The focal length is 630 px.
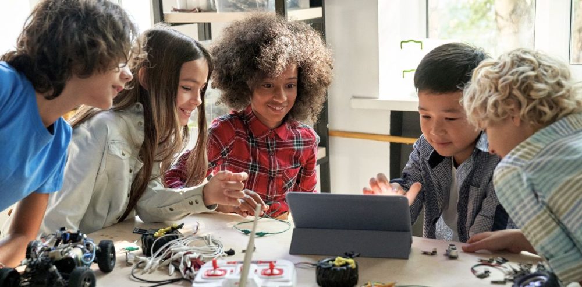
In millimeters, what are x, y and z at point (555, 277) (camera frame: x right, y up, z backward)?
(427, -217, -1017)

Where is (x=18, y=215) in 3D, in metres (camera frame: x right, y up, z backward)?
(-0.62, -0.16, -1.42)

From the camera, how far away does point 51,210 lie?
4.88ft

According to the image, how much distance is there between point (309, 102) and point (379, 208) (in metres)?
0.95

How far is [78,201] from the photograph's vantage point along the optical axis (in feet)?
4.91

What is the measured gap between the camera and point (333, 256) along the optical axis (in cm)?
124

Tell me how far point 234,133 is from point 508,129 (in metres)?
1.10

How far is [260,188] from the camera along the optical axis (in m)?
2.06

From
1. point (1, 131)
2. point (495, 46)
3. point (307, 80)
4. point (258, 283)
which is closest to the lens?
point (258, 283)

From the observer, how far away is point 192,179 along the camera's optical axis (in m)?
1.85

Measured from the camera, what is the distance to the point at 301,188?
215cm

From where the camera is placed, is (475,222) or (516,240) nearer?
(516,240)

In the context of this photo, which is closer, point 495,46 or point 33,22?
point 33,22

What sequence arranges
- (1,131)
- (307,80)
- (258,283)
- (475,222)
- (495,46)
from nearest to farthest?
(258,283)
(1,131)
(475,222)
(307,80)
(495,46)

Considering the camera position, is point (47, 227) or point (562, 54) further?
point (562, 54)

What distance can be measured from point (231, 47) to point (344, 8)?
2.63 feet

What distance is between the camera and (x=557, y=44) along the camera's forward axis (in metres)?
2.44

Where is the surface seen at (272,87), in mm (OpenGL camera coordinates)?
(-59, 181, -2033)

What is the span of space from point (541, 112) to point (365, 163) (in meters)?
1.80

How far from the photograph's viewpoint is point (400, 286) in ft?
3.65

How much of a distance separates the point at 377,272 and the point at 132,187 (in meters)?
0.73

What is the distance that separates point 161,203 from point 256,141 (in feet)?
1.86

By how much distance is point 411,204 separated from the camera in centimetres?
163
